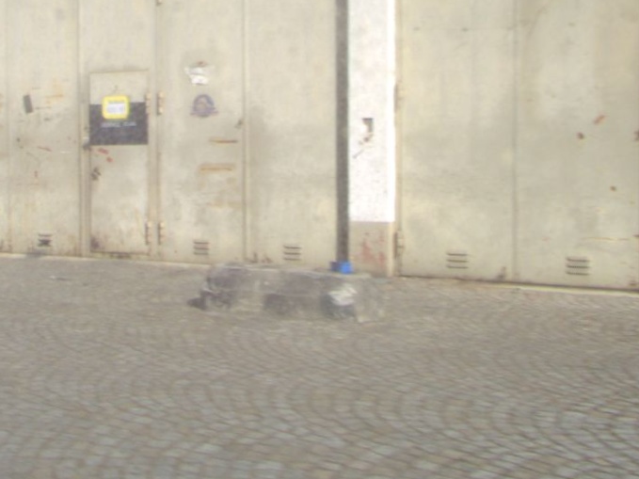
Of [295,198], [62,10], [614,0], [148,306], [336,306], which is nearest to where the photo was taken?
[336,306]

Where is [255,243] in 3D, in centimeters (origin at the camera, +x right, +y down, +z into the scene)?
(-71, 4, 1018)

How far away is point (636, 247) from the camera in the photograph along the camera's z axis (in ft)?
29.6

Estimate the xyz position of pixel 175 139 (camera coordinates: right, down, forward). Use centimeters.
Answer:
(-163, -109, 1037)

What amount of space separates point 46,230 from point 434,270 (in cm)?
466

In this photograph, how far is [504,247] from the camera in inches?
368

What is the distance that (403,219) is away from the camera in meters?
9.65

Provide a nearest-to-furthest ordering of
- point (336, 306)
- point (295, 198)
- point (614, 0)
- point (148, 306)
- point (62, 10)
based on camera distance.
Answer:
point (336, 306), point (148, 306), point (614, 0), point (295, 198), point (62, 10)

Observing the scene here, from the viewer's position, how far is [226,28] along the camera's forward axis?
10.1m

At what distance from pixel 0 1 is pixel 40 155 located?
2.00 metres

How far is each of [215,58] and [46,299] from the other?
3402mm

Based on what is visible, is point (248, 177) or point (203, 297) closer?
point (203, 297)

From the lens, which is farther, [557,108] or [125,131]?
[125,131]

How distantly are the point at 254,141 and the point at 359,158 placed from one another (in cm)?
121

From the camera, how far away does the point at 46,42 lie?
10.8 metres

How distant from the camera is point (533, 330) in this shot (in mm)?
7559

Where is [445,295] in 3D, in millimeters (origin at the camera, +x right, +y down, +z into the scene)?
(1100, 470, 8912)

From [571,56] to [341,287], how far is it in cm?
336

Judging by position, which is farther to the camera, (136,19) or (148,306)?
(136,19)

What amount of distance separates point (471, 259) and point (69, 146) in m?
4.81

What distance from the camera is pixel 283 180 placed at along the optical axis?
10.0 metres

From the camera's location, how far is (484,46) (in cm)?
927

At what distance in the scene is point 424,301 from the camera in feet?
27.9
